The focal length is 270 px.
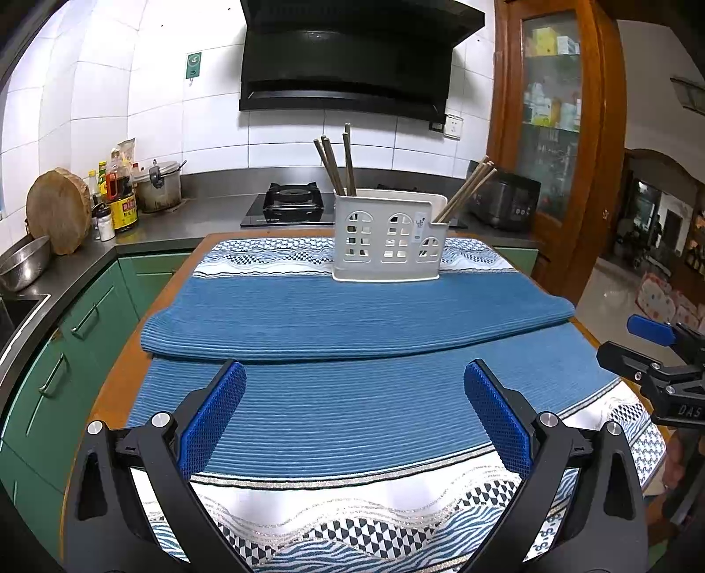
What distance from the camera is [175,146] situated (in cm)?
90.8

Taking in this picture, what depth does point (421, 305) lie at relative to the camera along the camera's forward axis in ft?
1.325

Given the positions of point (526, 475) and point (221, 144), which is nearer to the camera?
point (526, 475)

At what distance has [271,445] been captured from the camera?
0.671 ft

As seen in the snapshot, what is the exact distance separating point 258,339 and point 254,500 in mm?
188

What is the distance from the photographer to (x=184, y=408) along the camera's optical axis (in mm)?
70

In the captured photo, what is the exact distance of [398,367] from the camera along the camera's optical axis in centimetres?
30.2

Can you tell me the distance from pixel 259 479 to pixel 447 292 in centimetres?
38.5

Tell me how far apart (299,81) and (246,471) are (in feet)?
3.908

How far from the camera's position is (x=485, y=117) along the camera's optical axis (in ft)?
3.588

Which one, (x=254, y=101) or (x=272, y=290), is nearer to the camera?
(x=272, y=290)

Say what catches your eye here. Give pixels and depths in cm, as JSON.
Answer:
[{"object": "blue ribbed mat", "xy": [353, 309], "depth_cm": 38.5}, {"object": "patterned blue-and-white cloth", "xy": [353, 515], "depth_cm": 15.5}, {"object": "stove", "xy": [291, 205], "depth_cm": 88.0}, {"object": "white plastic utensil holder", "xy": [388, 240], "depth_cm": 42.2}, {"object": "wooden cabinet", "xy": [559, 132], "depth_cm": 76.9}]

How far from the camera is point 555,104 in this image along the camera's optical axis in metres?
0.736

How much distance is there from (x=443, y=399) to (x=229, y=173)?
1.163 meters

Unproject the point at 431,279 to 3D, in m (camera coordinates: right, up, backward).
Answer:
(0.137, 0.010, -0.474)

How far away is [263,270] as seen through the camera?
458mm

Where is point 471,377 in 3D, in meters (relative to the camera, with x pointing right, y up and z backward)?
(0.049, -0.039, -0.102)
